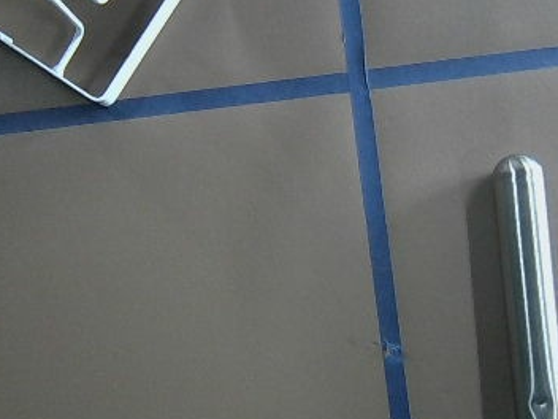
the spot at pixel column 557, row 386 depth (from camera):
0.336 metres.
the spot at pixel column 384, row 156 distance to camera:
0.362 metres.
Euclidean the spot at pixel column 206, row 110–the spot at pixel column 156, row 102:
0.025 metres.
